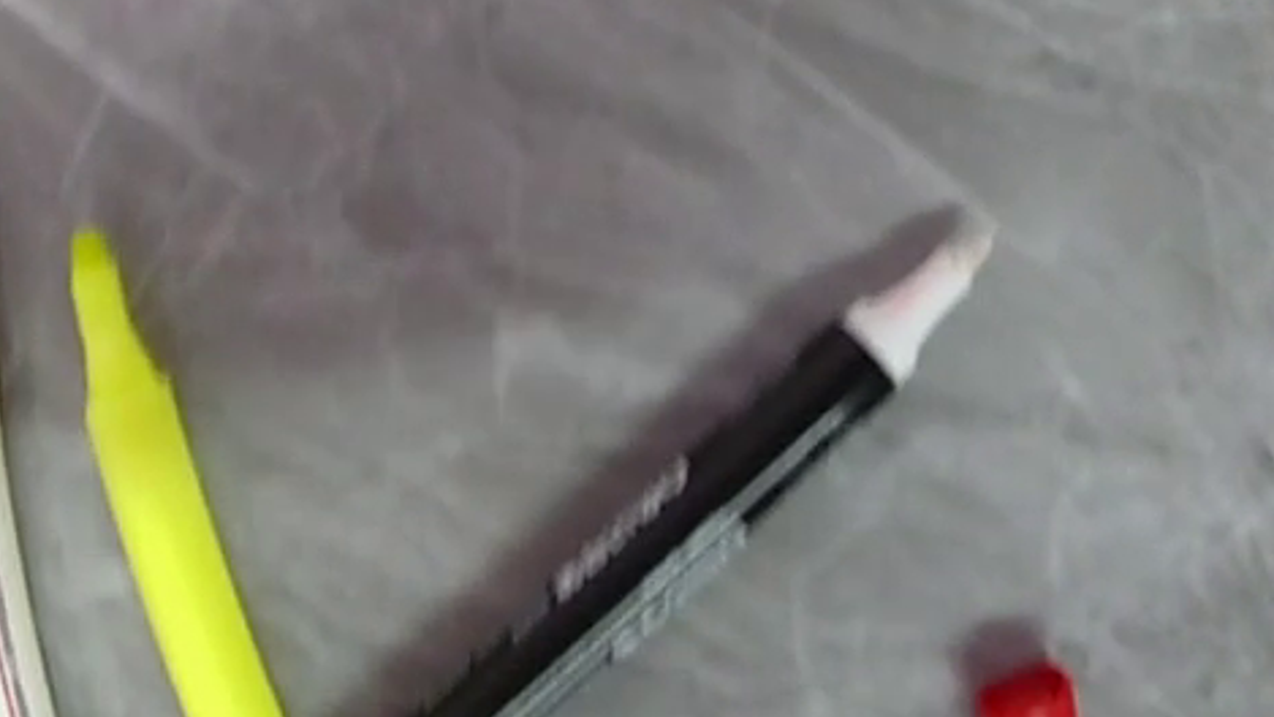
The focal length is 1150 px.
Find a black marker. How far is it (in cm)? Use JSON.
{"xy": [694, 517], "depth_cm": 16.5}
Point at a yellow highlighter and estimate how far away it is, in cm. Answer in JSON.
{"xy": [134, 425], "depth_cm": 14.7}
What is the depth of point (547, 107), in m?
0.168
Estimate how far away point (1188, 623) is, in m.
0.193
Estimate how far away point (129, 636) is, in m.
0.160
